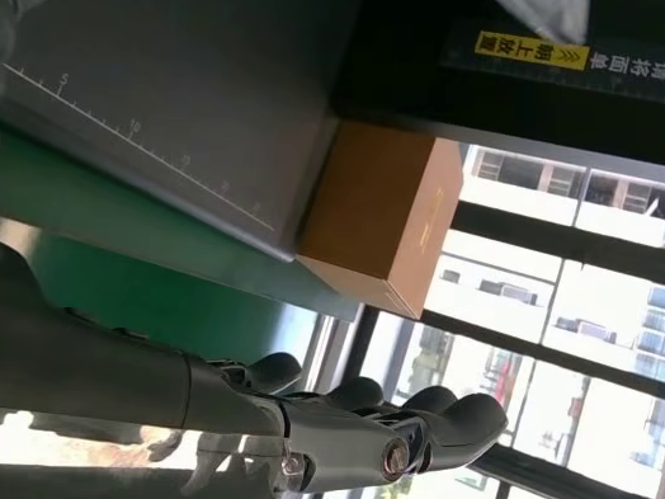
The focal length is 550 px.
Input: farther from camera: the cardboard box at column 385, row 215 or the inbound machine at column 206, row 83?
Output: The cardboard box is the farther one.
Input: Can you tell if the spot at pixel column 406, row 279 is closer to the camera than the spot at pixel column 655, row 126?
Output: no
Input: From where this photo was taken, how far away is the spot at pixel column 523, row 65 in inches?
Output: About 17.1 in from the camera.
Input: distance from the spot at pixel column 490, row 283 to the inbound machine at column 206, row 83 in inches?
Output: Close to 124.5 in.
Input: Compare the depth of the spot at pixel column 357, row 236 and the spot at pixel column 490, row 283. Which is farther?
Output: the spot at pixel column 490, row 283
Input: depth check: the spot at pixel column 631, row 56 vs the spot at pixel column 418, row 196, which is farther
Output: I'd go with the spot at pixel column 418, row 196.
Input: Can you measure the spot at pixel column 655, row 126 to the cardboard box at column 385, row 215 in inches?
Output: Looks like 9.4 in.
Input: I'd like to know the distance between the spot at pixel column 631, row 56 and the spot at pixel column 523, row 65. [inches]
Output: 3.2 in
